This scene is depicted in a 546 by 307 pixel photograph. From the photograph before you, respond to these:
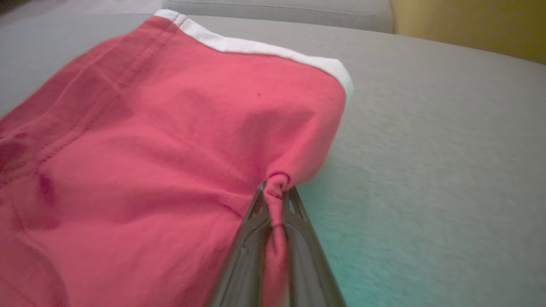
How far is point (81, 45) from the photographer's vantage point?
26.9 centimetres

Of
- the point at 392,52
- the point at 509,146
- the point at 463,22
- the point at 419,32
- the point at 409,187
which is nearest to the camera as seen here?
the point at 409,187

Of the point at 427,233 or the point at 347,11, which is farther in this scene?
the point at 347,11

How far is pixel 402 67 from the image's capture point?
0.739ft

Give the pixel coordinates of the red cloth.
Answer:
(170, 140)

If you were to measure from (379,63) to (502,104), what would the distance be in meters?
0.125

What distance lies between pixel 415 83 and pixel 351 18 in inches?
12.31

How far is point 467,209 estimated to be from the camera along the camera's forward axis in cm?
13.5

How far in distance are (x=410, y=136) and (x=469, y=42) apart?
366mm

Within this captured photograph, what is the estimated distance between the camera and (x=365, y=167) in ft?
0.495

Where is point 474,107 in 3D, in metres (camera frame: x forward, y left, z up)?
(0.189, -0.189, 0.059)

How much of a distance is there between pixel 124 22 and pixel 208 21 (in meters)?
0.136

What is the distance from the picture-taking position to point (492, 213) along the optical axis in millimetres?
133

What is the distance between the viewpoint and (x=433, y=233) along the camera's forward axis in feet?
0.417

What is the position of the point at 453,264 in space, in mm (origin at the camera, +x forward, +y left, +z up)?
(118, -105, -55)

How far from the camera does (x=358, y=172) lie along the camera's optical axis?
14.9 cm

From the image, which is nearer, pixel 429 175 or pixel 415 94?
pixel 429 175

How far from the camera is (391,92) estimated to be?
19.7cm
